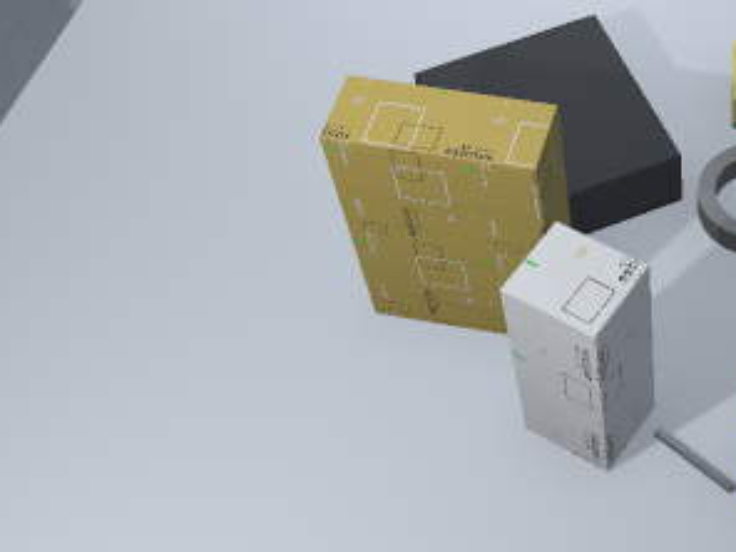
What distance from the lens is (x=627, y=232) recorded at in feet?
3.836

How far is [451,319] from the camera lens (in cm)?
113.6

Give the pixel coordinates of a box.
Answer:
(443,195)

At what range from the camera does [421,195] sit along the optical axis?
1015 millimetres

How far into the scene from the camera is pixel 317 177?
49.84 inches

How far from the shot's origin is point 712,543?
3.232 ft

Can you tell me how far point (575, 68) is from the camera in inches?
47.71

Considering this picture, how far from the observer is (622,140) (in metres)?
1.154

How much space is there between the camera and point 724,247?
3.742 feet
